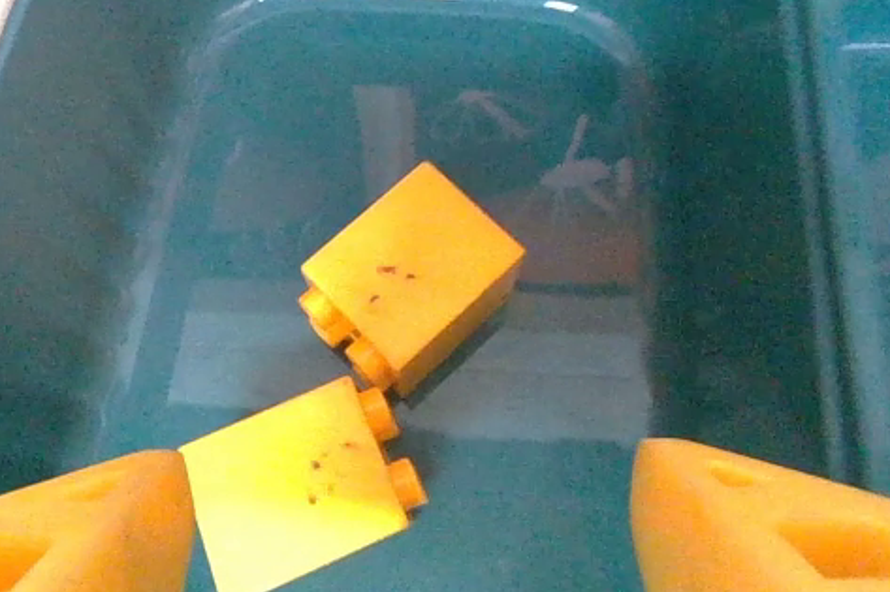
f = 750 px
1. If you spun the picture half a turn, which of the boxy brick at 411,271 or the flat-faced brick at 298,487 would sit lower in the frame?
The boxy brick
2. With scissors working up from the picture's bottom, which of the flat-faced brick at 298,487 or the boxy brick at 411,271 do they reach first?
The flat-faced brick
